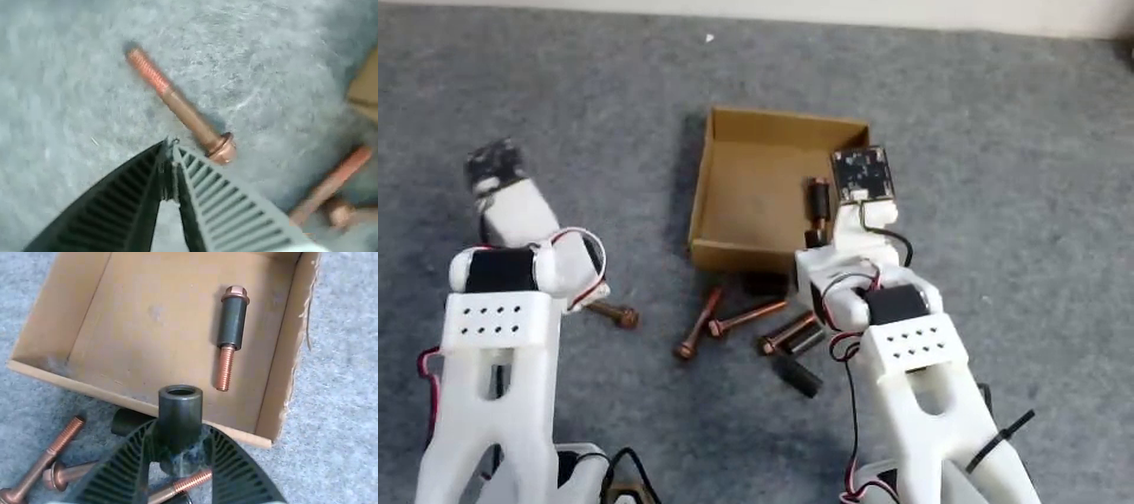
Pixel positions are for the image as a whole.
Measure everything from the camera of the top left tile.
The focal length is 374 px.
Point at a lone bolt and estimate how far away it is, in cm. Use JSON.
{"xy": [179, 107], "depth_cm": 19.7}
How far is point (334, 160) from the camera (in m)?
0.212
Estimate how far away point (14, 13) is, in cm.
18.8
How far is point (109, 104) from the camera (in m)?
0.197
